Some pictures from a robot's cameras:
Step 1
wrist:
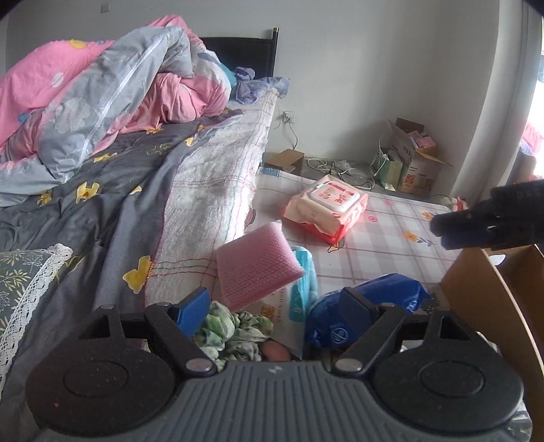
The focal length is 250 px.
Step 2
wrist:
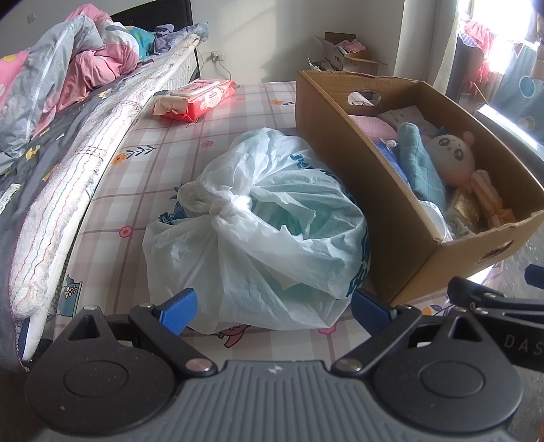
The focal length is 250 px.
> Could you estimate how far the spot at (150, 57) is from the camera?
Roughly 100.6 centimetres from the viewpoint.
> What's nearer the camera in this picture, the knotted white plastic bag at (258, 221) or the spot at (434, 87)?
The nearer one is the knotted white plastic bag at (258, 221).
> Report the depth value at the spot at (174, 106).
I'd estimate 47.5 centimetres.
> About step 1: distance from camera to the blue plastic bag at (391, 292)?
Roughly 22.2 centimetres.
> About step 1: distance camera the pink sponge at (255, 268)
Close to 24.7 centimetres.
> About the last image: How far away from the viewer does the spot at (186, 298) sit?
Roughly 12.2 centimetres.
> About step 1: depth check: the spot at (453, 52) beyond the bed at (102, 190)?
Yes
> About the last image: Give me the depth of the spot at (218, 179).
Looks like 21.5 centimetres.
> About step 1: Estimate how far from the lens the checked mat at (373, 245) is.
Estimated at 46.8 centimetres.
